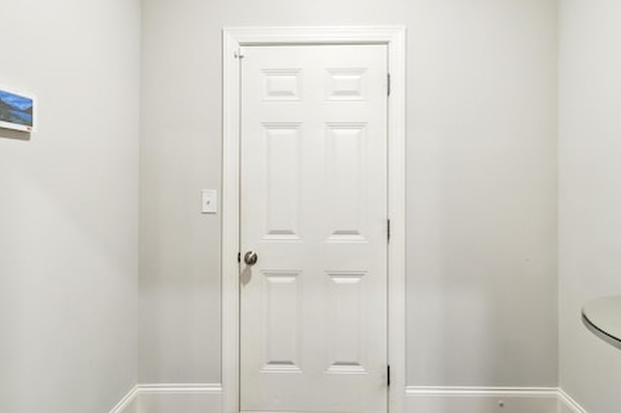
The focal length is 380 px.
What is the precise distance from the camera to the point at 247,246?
2.15 m

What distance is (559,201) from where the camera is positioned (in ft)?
6.49

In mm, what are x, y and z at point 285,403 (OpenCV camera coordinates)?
(-122, 1070, 2140)

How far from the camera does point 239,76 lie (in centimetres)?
212

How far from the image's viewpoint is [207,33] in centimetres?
212

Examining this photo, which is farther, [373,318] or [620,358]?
[373,318]

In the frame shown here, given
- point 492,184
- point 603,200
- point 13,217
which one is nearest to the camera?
point 13,217

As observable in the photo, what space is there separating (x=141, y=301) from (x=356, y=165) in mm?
1396

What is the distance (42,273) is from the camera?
1.50m

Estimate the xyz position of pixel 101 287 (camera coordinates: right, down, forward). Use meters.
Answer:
(-0.95, 0.37, 1.87)

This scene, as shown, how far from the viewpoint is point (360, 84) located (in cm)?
206

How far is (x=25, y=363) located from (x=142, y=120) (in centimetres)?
127

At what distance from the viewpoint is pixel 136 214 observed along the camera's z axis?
2172 millimetres

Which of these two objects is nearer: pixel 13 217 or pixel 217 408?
pixel 13 217

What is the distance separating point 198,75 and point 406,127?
3.85ft

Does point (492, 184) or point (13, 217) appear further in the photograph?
point (492, 184)

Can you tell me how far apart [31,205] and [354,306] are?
1.50 m

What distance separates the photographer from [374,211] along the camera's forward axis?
6.83ft

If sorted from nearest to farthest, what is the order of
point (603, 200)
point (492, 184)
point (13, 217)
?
point (13, 217)
point (603, 200)
point (492, 184)

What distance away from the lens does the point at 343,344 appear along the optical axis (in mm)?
2119

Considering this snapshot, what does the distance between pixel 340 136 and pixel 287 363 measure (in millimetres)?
1271

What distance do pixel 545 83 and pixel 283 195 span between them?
1.56 m

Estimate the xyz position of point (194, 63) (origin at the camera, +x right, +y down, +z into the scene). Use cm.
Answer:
(-62, -78, 214)
